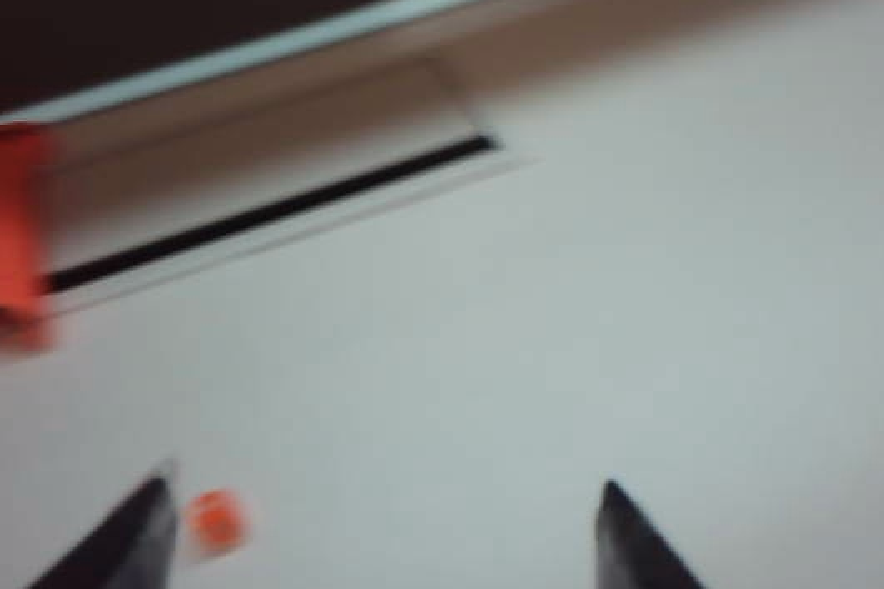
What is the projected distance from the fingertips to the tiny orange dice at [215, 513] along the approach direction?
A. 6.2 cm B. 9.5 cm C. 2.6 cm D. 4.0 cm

B

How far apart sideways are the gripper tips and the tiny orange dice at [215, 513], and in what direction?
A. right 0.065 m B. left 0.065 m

B

